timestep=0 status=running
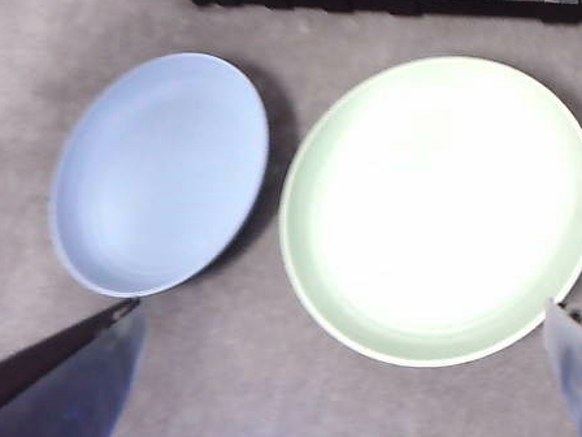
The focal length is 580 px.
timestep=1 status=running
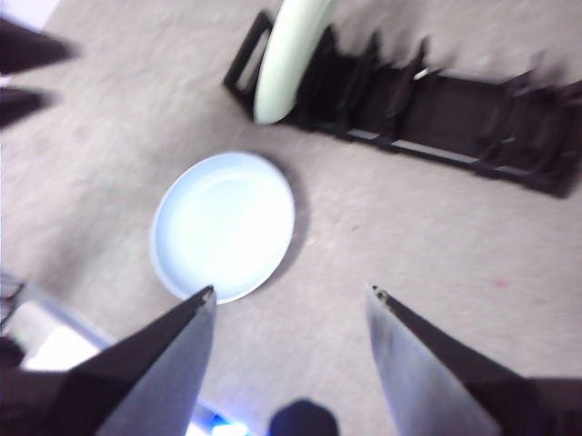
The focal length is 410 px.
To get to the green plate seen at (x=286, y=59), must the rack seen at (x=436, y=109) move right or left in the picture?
left
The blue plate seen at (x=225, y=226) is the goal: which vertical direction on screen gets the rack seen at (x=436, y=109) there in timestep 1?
down
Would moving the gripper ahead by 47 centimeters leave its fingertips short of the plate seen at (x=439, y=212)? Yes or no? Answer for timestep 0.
no
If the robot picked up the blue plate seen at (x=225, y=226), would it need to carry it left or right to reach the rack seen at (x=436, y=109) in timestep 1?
right
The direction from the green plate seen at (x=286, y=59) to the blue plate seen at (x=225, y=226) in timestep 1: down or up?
down
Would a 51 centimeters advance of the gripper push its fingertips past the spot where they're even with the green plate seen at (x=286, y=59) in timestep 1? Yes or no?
yes
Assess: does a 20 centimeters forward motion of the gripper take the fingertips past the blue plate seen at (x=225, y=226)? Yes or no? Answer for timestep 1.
no
